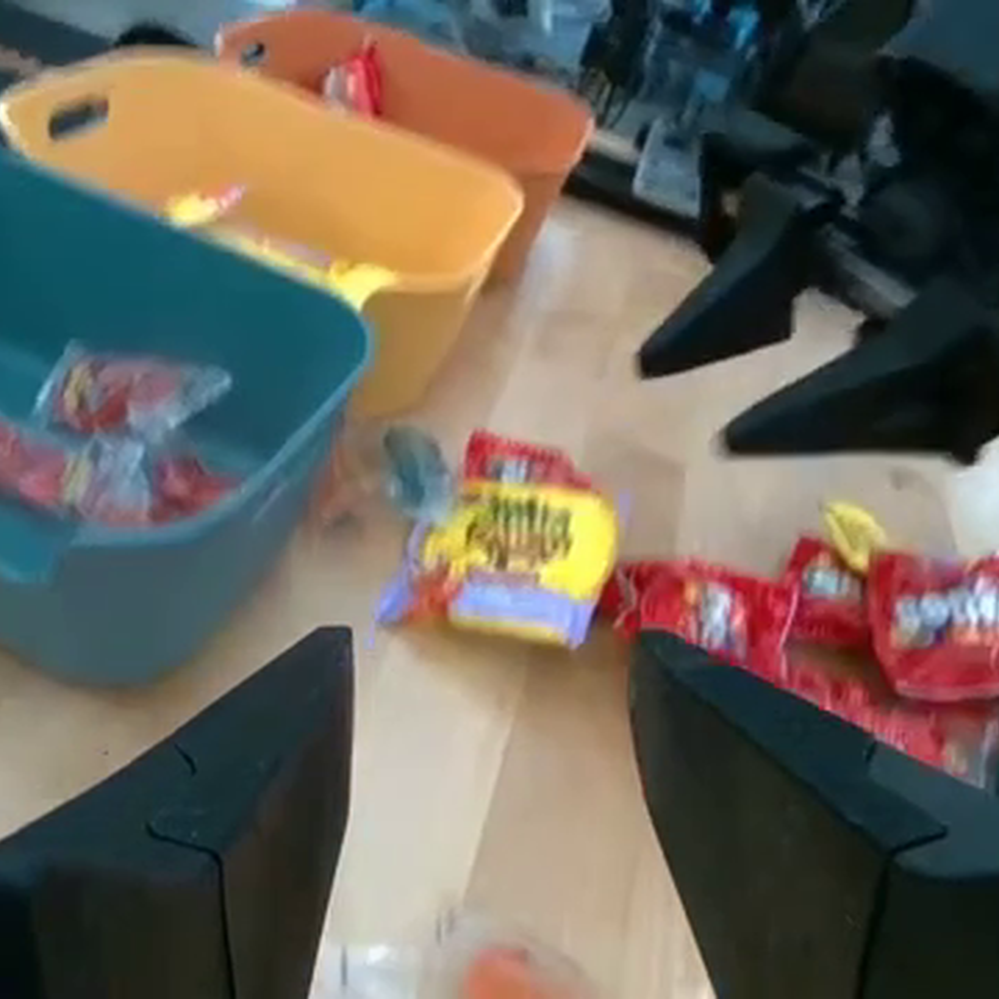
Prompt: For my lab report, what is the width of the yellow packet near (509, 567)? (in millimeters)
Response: 73 millimeters

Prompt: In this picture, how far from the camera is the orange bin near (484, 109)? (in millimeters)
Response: 568 millimeters

